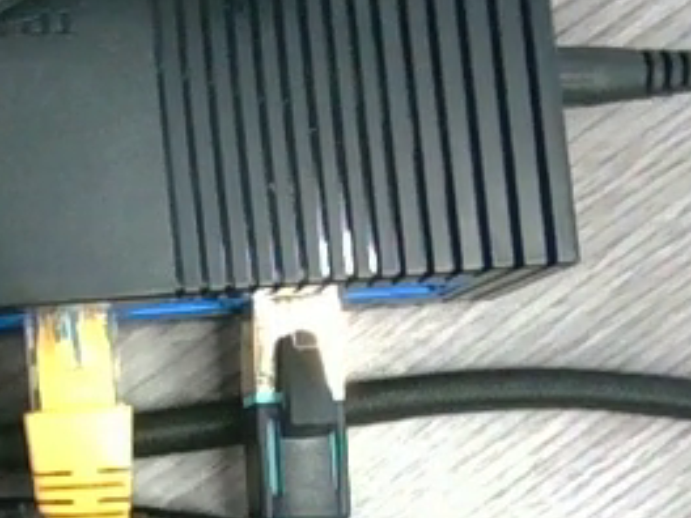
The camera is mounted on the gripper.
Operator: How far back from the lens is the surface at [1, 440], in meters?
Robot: The surface at [1, 440] sits about 0.146 m away.
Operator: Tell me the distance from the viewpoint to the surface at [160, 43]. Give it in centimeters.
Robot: The camera is 13.9 cm from the surface at [160, 43].
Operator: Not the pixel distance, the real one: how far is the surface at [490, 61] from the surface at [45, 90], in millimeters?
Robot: The distance is about 56 mm.
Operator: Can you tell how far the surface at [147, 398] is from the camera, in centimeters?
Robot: Around 15.8 cm.
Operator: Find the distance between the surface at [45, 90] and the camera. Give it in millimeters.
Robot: Maybe 134 mm.
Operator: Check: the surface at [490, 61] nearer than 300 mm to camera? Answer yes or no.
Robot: yes
